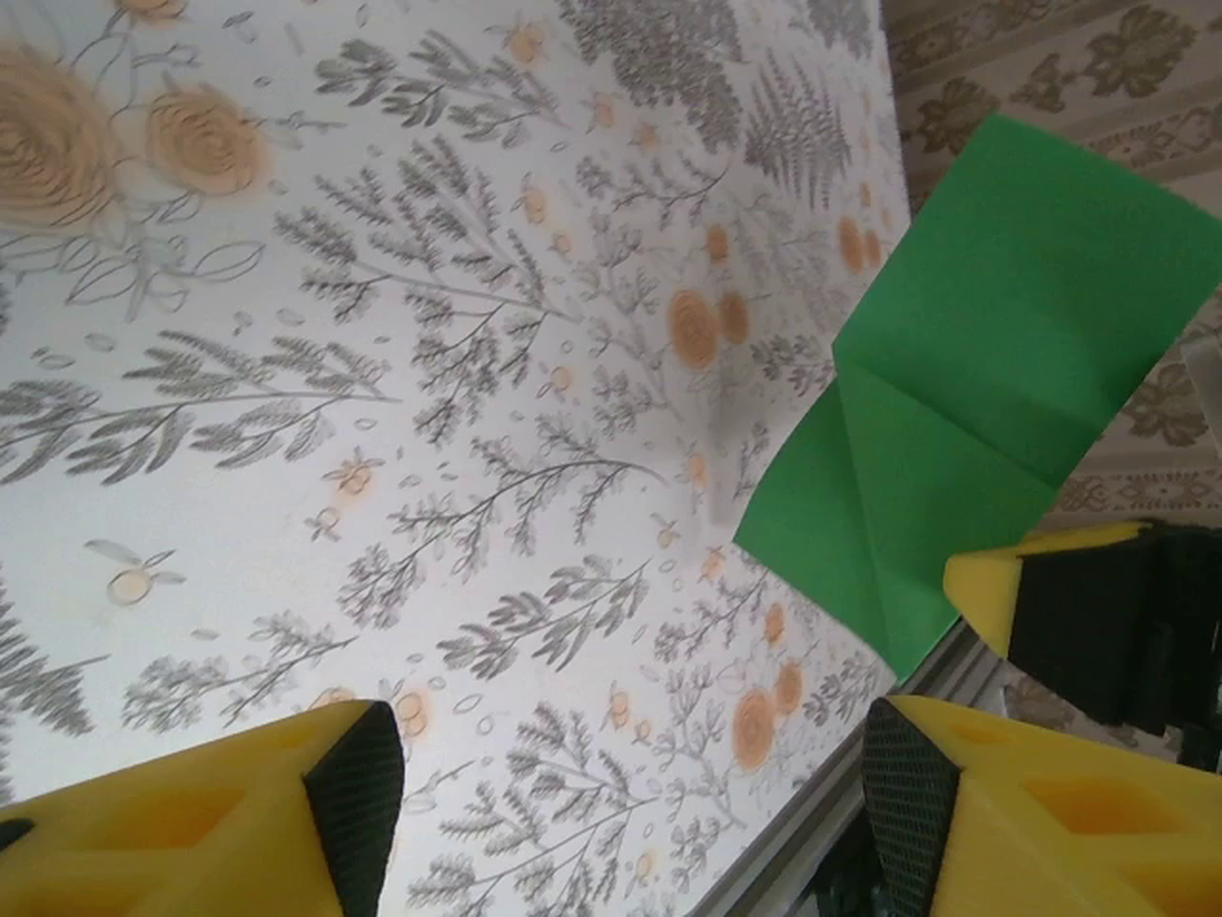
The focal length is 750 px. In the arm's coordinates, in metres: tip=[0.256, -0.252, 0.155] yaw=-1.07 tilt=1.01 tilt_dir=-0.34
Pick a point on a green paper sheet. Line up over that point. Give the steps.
Green paper sheet: pixel (1051, 272)
Spot straight below the gripper: (196, 658)
Offset right in the image ≈ 0.192 m
Offset up in the image ≈ 0.116 m
Image right, in the arm's axes = (cos(yaw), sin(yaw)) = (cos(-1.07), sin(-1.07)) = (0.480, -0.877)
Image up, in the arm's axes = (-sin(yaw), cos(yaw)) = (0.877, 0.480)
Move = offset right × image right + offset up × image up = 0.192 × (0.480, -0.877) + 0.116 × (0.877, 0.480) = (0.194, -0.113) m
New position = tip + move = (0.256, -0.252) + (0.194, -0.113) = (0.450, -0.365) m
Distance to move = √(0.194² + (-0.113)²) = 0.225 m
Lined up to begin with (within 0.02 m)? 0.225 ≥ 0.02, so no
